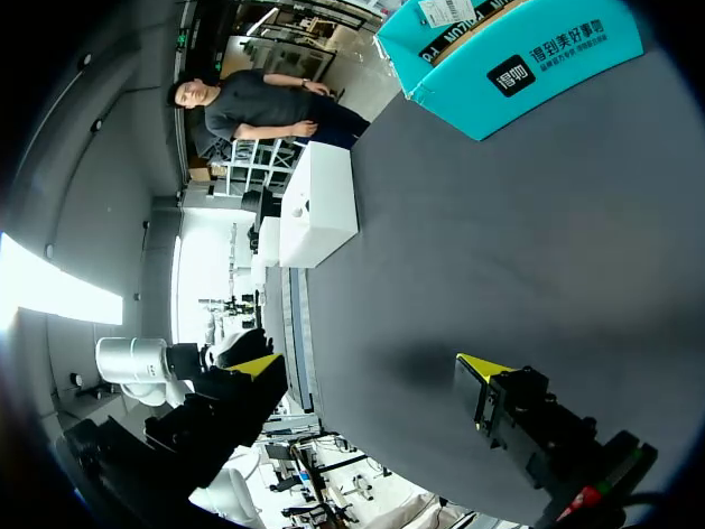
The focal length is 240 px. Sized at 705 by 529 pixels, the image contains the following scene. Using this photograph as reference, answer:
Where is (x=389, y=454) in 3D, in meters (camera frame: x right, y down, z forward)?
(0.086, 0.497, 0.463)

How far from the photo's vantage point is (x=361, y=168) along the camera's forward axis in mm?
645

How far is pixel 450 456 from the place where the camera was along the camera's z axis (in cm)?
30.4

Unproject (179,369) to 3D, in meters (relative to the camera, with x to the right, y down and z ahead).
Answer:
(-0.364, 0.210, 0.355)

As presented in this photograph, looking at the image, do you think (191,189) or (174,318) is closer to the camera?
(174,318)

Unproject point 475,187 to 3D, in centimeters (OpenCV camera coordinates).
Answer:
(19.1, -12.3, 31.9)

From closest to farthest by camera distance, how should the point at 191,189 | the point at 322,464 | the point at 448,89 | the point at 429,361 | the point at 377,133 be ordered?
the point at 448,89 < the point at 429,361 < the point at 377,133 < the point at 322,464 < the point at 191,189

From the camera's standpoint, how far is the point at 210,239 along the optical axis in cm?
435.5

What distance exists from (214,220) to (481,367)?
17.921ft

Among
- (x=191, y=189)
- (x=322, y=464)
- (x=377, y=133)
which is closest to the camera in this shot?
(x=377, y=133)

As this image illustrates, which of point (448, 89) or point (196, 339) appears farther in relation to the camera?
point (196, 339)

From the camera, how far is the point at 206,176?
399.5cm

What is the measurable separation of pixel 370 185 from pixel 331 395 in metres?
0.740

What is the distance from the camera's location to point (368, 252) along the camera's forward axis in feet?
1.939

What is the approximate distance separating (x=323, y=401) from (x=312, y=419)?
1384 millimetres

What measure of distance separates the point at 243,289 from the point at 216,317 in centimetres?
267.0

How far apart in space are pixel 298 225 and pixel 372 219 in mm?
479

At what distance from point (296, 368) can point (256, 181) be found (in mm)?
4713

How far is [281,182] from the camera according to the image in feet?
16.176

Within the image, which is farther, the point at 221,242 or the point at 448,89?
the point at 221,242

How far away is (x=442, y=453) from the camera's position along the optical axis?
322mm

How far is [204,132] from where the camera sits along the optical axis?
2.518m

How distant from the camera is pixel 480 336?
0.301m
